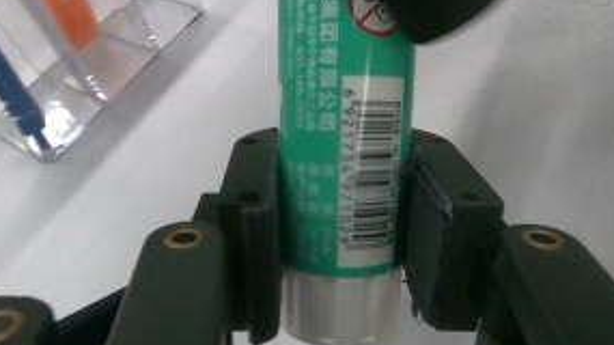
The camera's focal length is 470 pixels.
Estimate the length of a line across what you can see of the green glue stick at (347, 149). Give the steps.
Actual size ≈ 2.5 cm
Edges: (280, 151), (407, 149)
Size in the image = √((407 − 280)² + (151 − 149)²) = 127 px
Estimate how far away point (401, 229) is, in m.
0.096
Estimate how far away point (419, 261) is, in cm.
9.2
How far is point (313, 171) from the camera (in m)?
0.090
